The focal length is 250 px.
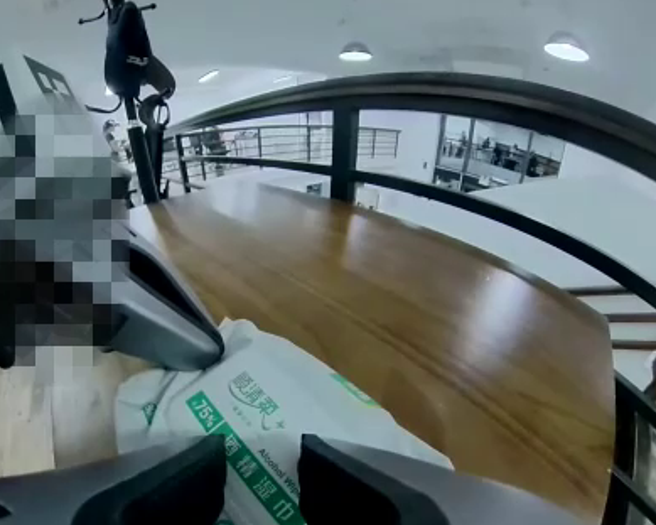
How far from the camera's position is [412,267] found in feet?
1.164

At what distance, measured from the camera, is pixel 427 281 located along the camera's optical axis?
0.327 metres

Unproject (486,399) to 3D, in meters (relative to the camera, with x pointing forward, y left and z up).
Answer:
(0.178, -0.132, -0.100)

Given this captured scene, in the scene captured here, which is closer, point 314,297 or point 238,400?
point 238,400

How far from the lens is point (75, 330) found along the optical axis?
0.255 ft

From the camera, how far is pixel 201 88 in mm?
3997

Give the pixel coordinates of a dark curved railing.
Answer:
[513, 103]

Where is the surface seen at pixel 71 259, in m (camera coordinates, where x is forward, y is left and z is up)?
(0.072, 0.103, 0.007)

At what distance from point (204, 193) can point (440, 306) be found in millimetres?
714

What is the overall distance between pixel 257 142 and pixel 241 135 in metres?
0.331

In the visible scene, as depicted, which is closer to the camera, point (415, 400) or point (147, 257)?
point (147, 257)

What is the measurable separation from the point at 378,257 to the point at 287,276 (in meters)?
0.137

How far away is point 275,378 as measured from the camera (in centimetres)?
12.3

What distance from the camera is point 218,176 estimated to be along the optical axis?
15.560ft

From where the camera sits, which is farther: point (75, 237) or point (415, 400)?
point (415, 400)

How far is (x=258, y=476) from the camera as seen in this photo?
0.078 metres

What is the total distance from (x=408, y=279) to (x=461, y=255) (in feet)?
0.465

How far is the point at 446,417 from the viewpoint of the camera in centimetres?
16.1
